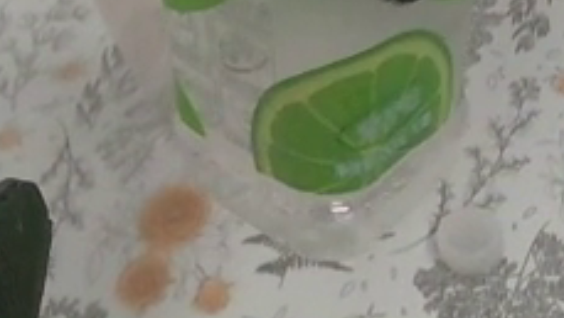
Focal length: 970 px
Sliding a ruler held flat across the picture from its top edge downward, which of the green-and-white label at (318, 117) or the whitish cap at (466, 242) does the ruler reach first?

the green-and-white label

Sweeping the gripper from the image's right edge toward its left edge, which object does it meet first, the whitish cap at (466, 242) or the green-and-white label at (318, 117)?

the whitish cap

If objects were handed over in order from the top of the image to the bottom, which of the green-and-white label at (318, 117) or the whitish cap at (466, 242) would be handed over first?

the green-and-white label

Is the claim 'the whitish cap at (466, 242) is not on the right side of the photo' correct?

no

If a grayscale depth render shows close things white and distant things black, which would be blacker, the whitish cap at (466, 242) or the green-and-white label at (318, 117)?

the whitish cap

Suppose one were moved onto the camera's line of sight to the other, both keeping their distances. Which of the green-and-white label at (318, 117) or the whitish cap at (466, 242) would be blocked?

the whitish cap

